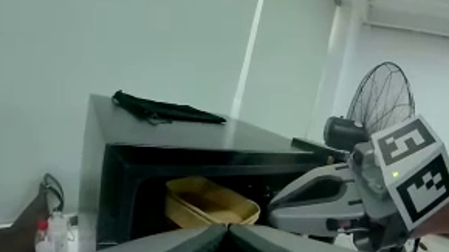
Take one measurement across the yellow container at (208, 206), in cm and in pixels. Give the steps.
Actual size ~ 16.2 cm
Edge pixels: (164, 202), (253, 202)
Apparent size = 253 - 164 = 89 px
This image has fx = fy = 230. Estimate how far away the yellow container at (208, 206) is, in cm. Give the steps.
Depth = focal length * actual size / apparent size = 230 * 16.2 / 89 = 41.9 cm
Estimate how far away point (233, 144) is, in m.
0.31
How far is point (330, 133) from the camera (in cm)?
109.3
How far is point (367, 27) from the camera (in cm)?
348.2
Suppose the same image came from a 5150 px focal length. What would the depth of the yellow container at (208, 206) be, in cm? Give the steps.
Depth = focal length * actual size / apparent size = 5150 * 16.2 / 89 = 937.4 cm
